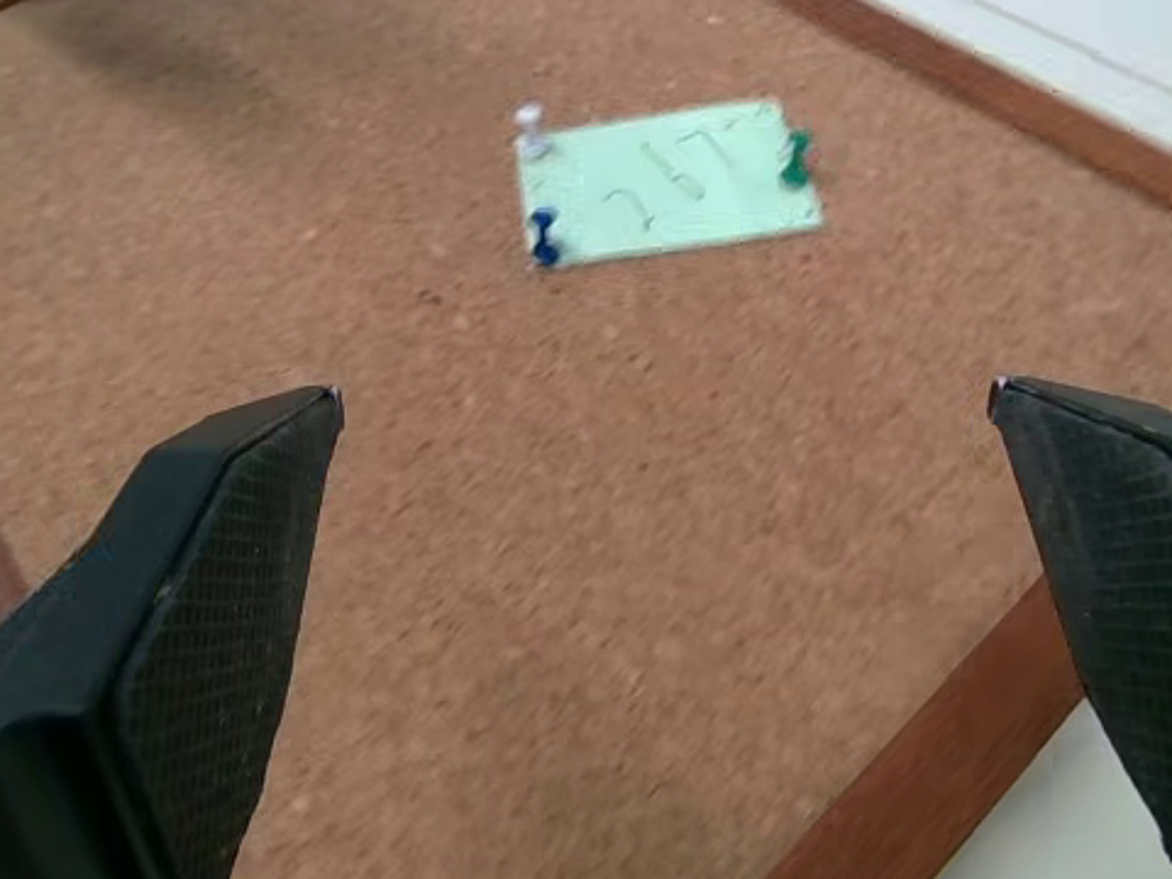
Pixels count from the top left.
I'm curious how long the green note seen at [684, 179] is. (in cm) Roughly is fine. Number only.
7
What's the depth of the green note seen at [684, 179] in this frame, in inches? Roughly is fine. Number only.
10
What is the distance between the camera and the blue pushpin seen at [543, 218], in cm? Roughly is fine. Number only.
24
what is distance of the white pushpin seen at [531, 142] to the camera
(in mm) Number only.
264
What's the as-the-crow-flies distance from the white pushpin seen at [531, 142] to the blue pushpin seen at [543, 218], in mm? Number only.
31
